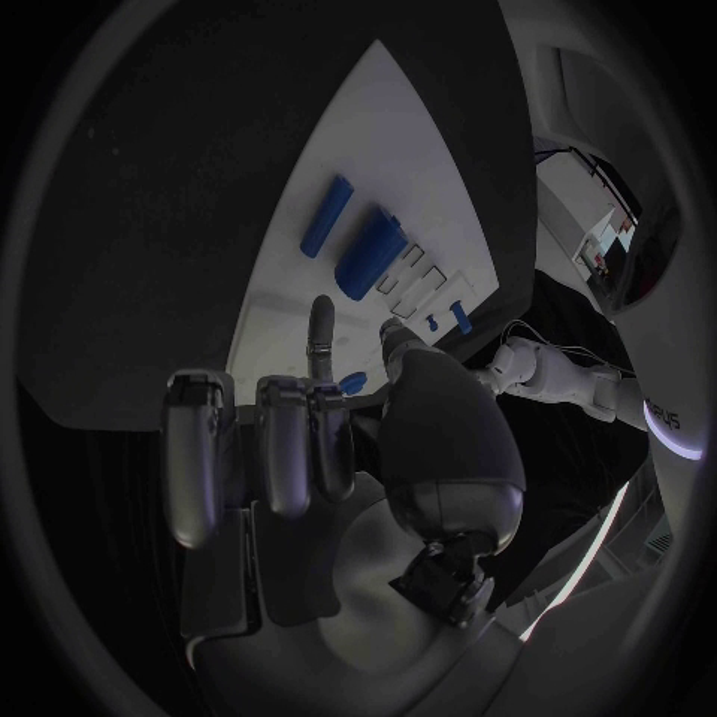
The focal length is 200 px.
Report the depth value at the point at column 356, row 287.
15.8 cm

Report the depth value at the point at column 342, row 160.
10.6 cm

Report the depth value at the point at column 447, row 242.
19.5 cm

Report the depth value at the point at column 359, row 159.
10.8 cm

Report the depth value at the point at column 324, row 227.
12.4 cm

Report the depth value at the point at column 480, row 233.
20.0 cm

